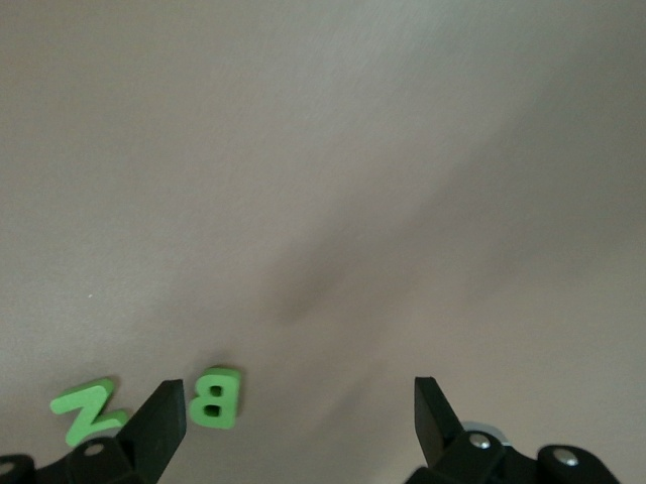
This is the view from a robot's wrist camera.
Question: For this image, determine the depth of the point at (x=194, y=19). [meters] Answer in a sentence.
Answer: The camera depth at the point at (x=194, y=19) is 0.19 metres.

Question: For this image, determine the depth of the point at (x=289, y=32). [meters] Answer in a sentence.
Answer: The camera depth at the point at (x=289, y=32) is 0.20 metres.

Question: For this image, determine the depth of the point at (x=267, y=408). [meters] Answer in a sentence.
Answer: The camera depth at the point at (x=267, y=408) is 0.22 metres.

Question: For this image, determine the depth of the point at (x=622, y=388). [meters] Answer in a sentence.
Answer: The camera depth at the point at (x=622, y=388) is 0.23 metres.

Question: For this image, determine the depth of the point at (x=137, y=37). [meters] Answer in a sentence.
Answer: The camera depth at the point at (x=137, y=37) is 0.19 metres.

Question: For this image, determine the depth of the point at (x=146, y=123). [meters] Answer in a sentence.
Answer: The camera depth at the point at (x=146, y=123) is 0.20 metres.

Question: Depth of the point at (x=317, y=104) from the viewer in meters? Answer in a sentence.
Answer: The camera depth at the point at (x=317, y=104) is 0.20 metres.

Question: how far is it the point at (x=317, y=104) to the point at (x=622, y=388)
[meters] Answer in a sentence.
Answer: The distance of the point at (x=317, y=104) from the point at (x=622, y=388) is about 0.24 metres.

